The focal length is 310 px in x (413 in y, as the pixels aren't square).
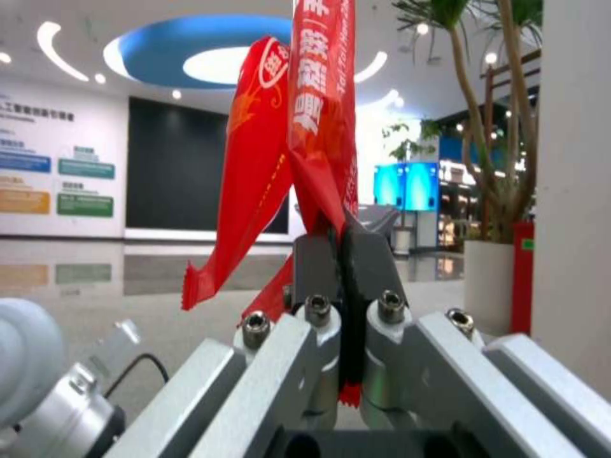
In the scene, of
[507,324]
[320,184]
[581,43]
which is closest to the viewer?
[320,184]

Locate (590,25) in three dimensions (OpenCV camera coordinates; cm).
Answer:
(112.3, -61.0, 124.3)

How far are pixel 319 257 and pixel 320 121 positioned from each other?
1.62 inches

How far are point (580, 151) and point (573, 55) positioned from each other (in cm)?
31.0

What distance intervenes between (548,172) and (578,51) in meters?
0.37

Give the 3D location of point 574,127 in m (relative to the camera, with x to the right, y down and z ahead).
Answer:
(1.094, -0.313, 1.275)

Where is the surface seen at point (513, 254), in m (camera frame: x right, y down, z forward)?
(1.128, 0.104, 1.699)

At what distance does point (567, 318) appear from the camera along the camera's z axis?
1261 mm

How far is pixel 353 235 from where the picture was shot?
0.12 m

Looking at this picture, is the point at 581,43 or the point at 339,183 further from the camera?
the point at 581,43

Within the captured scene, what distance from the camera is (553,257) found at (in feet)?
4.33

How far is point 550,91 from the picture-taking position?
135.7 centimetres

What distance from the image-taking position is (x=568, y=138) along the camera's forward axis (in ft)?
4.25

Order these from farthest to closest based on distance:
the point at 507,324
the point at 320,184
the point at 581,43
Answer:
1. the point at 507,324
2. the point at 581,43
3. the point at 320,184

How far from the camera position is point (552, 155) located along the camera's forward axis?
134.5 cm

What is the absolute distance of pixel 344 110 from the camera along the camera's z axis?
0.423 ft

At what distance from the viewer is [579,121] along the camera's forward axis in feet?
4.14

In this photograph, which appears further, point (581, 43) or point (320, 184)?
point (581, 43)

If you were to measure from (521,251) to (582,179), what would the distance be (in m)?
0.43

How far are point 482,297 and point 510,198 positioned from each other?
1.642 feet

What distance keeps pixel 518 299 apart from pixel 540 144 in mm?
600

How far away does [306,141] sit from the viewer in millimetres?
119
